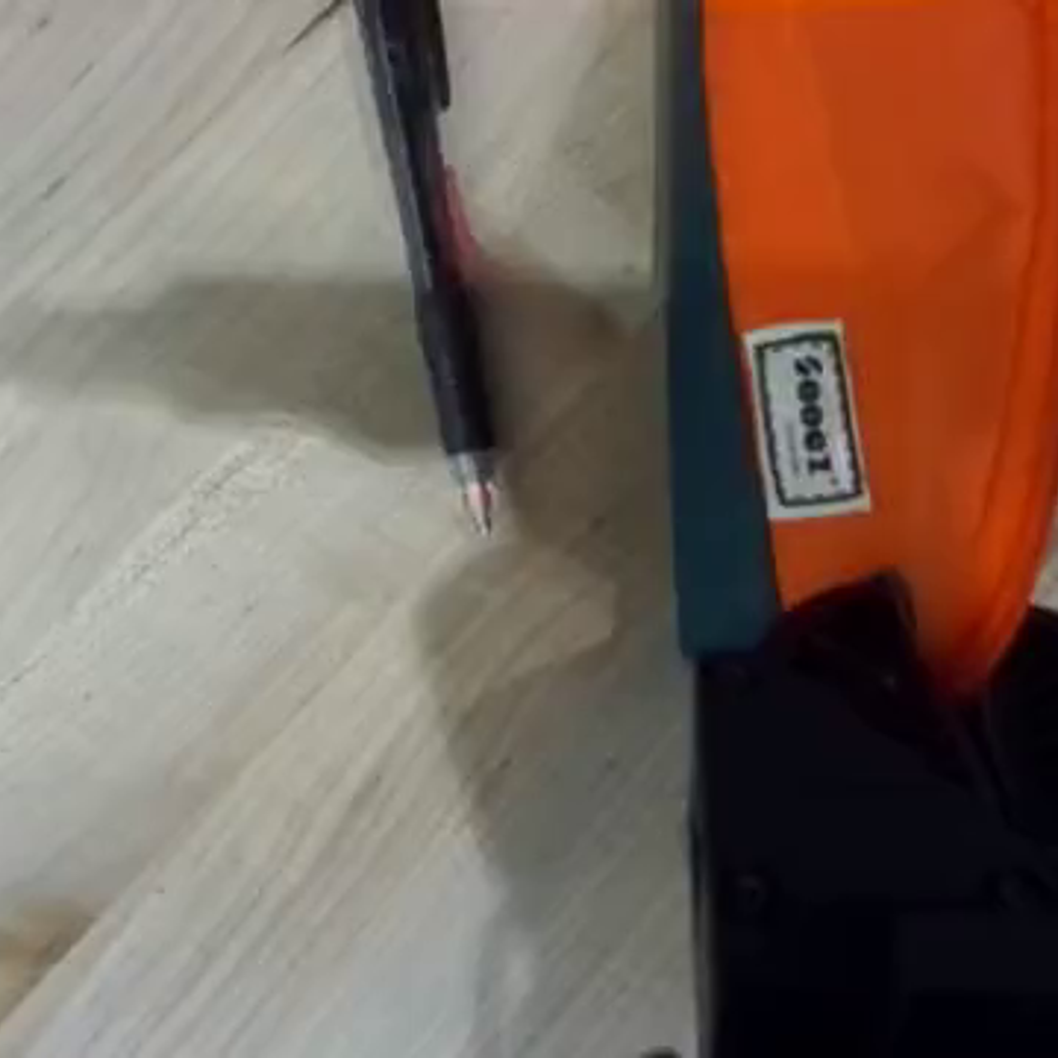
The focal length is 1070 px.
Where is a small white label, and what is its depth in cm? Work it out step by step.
Position in the image: (794, 354)
Edges: (793, 327), (820, 516)
Size in the image = sqrt((820 - 793)**2 + (516 - 327)**2) = 191 px
Real size ~ 3.4 cm
Depth = focal length * real size / size in the image = 1070 * 3.4 / 191 = 19.0 cm
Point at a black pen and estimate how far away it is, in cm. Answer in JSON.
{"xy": [462, 412], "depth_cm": 22.4}
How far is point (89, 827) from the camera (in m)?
0.22
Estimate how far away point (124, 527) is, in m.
0.22
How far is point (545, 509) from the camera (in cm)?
23.8
